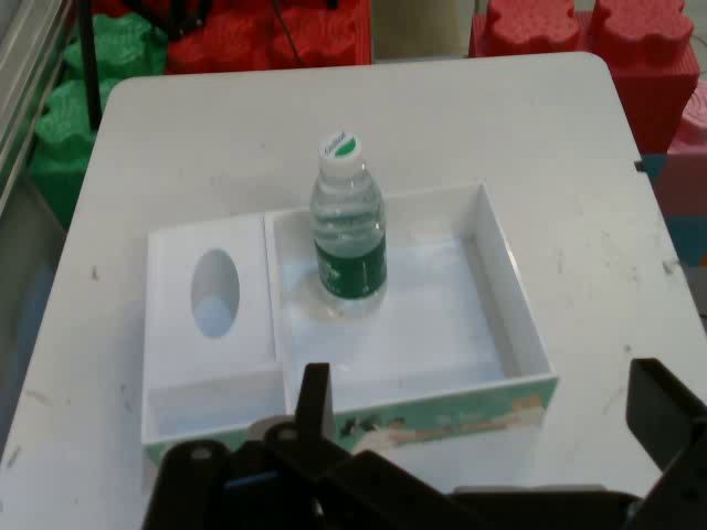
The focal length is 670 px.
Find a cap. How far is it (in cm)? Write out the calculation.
Pixel: (339, 151)
Edge pixels: (341, 131), (341, 178)
Size in the image = 178 - 131 = 47 px
Real size ≈ 3.3 cm
Depth = focal length × real size / size in the image = 670 × 3.3 / 47 = 47.0 cm
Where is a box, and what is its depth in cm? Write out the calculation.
Pixel: (445, 359)
Edge pixels: (145, 355), (527, 302)
Size in the image = √((527 - 145)² + (355 - 302)²) = 386 px
Real size ≈ 30.1 cm
Depth = focal length × real size / size in the image = 670 × 30.1 / 386 = 52.2 cm
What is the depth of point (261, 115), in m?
0.79
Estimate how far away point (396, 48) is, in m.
1.82
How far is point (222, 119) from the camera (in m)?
0.79
